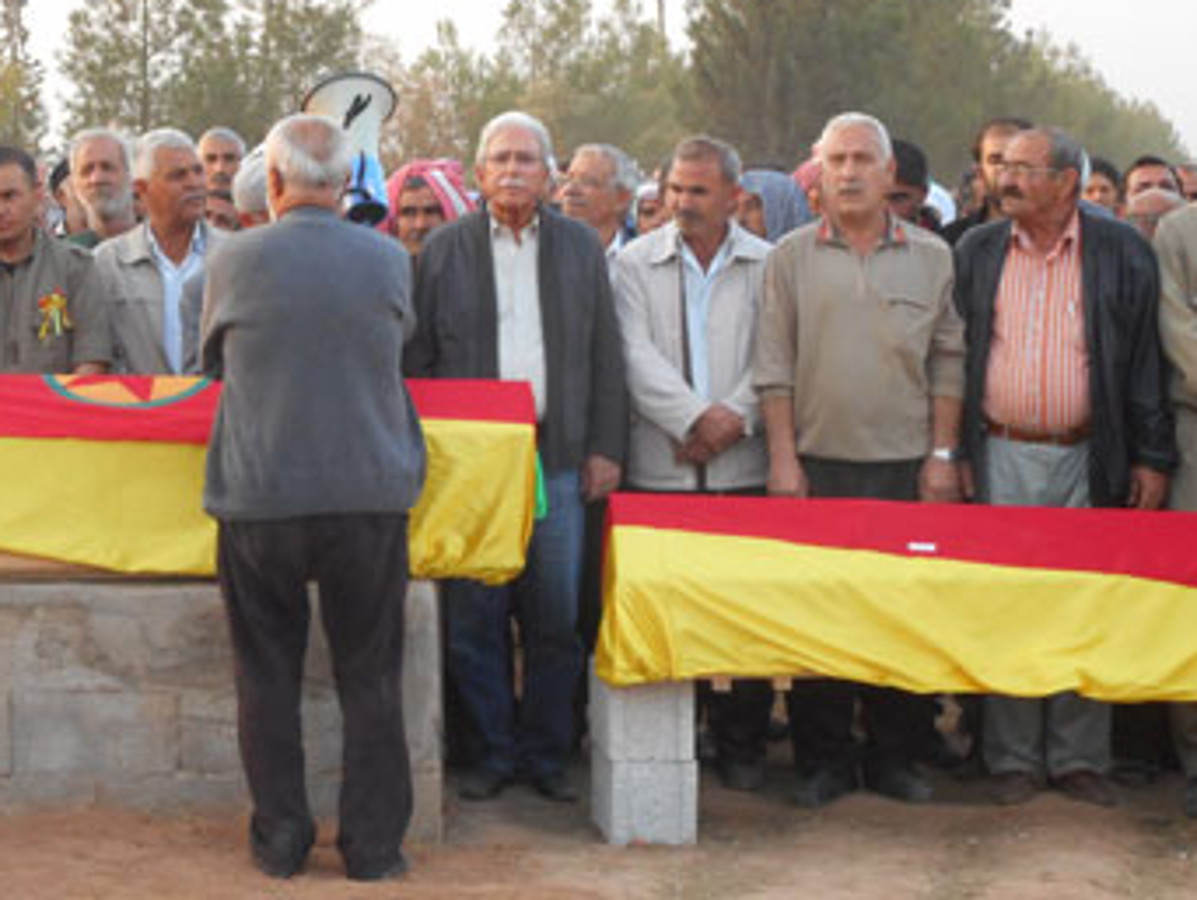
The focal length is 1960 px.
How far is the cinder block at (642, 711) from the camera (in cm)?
609.4
